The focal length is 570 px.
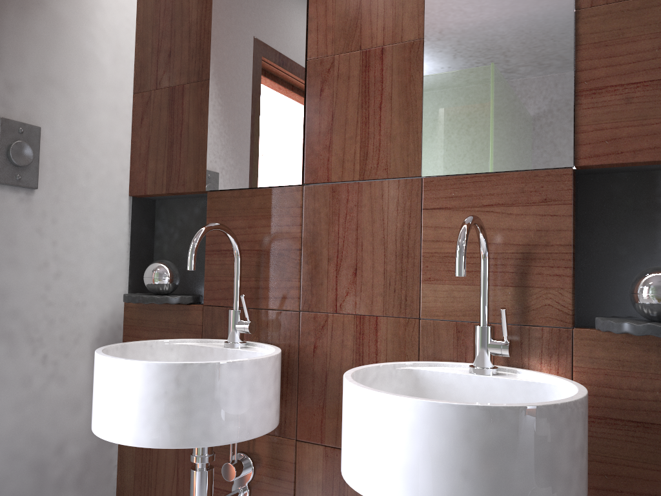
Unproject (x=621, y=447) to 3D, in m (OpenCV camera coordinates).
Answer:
(0.54, 0.37, 1.07)

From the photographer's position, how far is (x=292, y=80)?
1472mm

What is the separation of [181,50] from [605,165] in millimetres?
1199

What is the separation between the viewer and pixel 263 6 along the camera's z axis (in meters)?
1.53

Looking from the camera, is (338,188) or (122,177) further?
(122,177)

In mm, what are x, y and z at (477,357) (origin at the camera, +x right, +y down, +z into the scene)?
(294, 218, 1141)

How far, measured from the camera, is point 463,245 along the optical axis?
1012mm

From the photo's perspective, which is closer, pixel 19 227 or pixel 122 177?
pixel 19 227

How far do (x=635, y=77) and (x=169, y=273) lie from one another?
1.23 m

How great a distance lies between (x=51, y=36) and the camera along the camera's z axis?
60.1 inches

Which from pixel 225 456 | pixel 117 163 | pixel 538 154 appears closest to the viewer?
pixel 538 154

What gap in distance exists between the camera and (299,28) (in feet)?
4.83

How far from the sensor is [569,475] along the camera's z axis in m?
0.85

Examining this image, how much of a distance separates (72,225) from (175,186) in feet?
0.98

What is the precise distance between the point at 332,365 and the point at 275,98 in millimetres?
700

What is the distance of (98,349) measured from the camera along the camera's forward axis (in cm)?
127

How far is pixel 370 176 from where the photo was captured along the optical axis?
1.35m

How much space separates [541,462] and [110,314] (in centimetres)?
130

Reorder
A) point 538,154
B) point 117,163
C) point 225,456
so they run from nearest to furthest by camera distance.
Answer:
point 538,154 → point 225,456 → point 117,163

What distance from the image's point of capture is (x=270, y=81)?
1.51 m

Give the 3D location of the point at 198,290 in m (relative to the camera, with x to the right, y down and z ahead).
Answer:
(-0.40, 0.13, 1.75)

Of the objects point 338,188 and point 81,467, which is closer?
point 338,188

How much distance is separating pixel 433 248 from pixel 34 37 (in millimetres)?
1158
